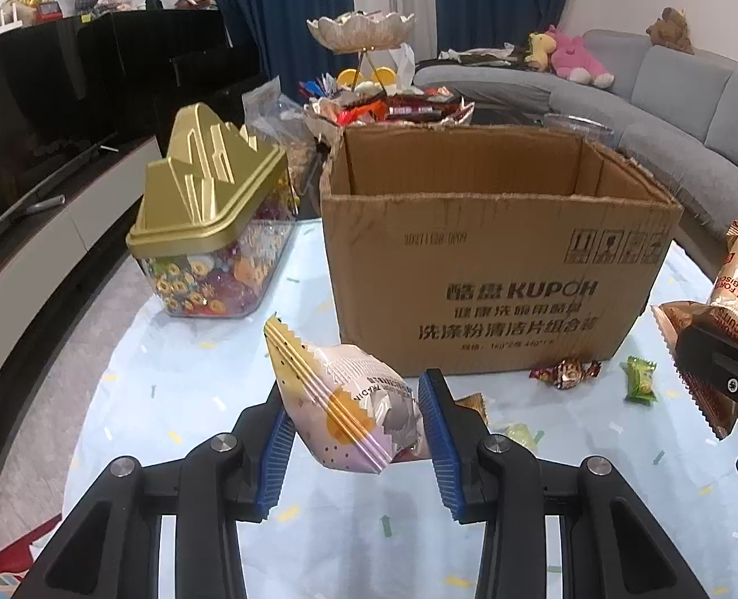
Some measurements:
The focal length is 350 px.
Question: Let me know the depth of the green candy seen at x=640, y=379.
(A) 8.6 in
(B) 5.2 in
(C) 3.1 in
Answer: (A)

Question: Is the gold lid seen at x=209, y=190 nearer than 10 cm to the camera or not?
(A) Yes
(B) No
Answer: (B)

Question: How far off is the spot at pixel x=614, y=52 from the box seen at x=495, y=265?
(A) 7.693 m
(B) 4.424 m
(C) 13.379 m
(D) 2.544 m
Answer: (D)

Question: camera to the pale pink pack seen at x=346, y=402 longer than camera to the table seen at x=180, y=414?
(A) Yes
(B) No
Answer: (B)

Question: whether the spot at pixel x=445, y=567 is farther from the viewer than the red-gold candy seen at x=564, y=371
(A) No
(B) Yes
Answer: (A)

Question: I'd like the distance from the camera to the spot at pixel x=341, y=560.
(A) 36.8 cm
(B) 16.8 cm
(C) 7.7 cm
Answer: (B)

